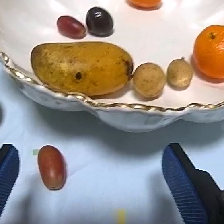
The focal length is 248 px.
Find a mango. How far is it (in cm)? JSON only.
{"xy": [82, 68], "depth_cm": 16.0}
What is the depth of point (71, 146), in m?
0.17
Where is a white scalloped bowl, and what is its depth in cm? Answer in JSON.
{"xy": [166, 121], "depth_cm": 11.9}
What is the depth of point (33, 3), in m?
0.26
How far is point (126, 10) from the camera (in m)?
0.28
